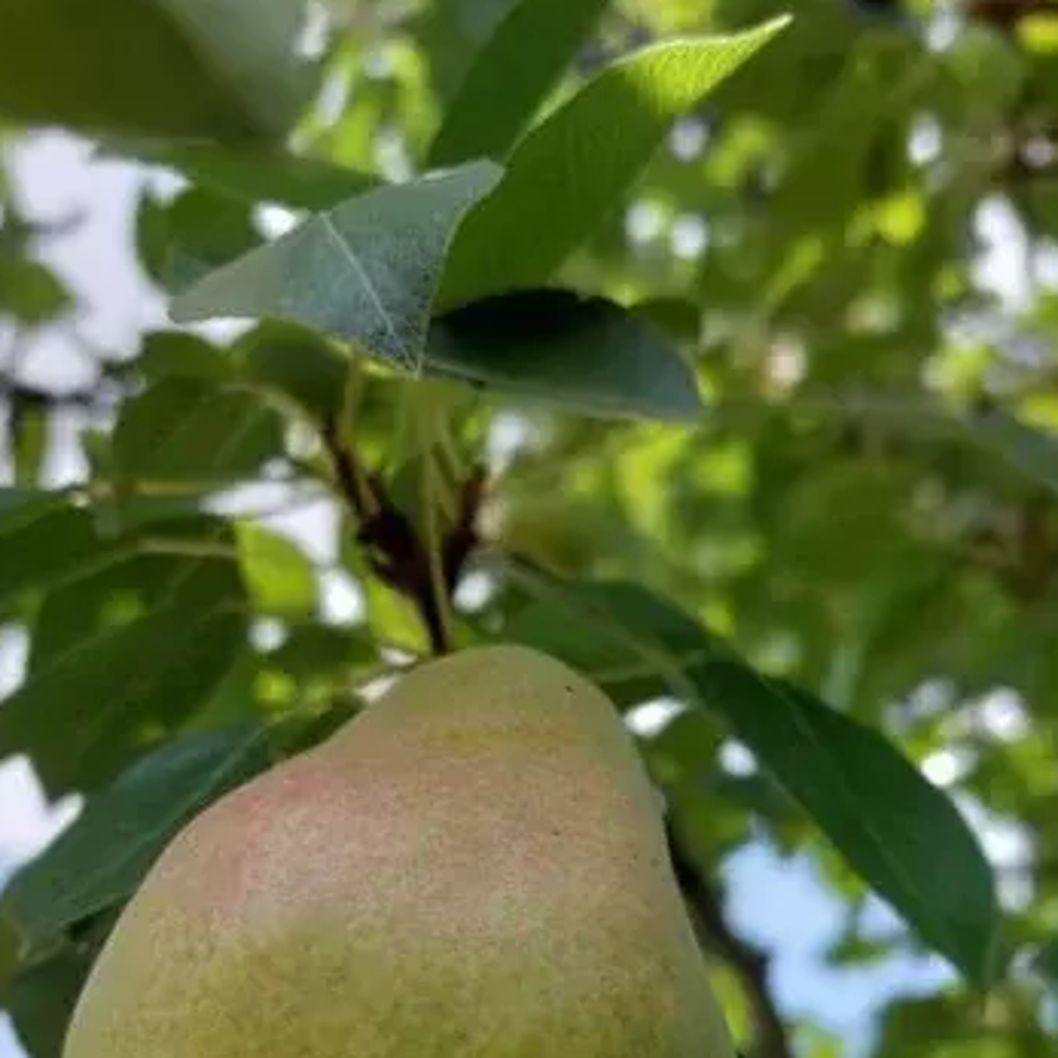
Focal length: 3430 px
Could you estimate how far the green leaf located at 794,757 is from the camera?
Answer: 15.7 in
